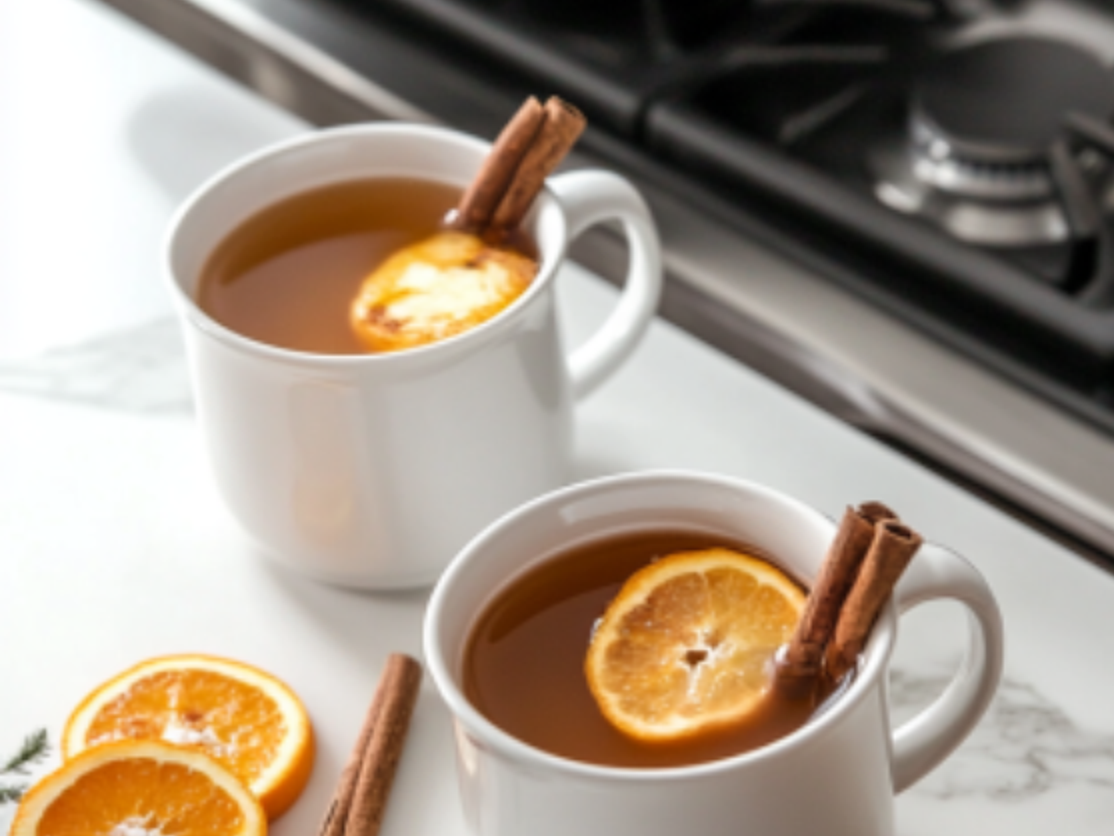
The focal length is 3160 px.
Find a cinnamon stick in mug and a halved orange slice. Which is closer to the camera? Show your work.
Cinnamon stick in mug: at (871, 591), depth: about 59.9 cm
Halved orange slice: at (205, 721), depth: about 67.9 cm
Compare the depths: 59.9 < 67.9
Closer: cinnamon stick in mug
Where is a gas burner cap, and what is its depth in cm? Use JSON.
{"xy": [1007, 141], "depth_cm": 77.2}
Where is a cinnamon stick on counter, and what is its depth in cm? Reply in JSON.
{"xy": [359, 801], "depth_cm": 66.3}
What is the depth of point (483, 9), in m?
0.84
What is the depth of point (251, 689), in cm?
68.5
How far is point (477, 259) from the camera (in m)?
0.70
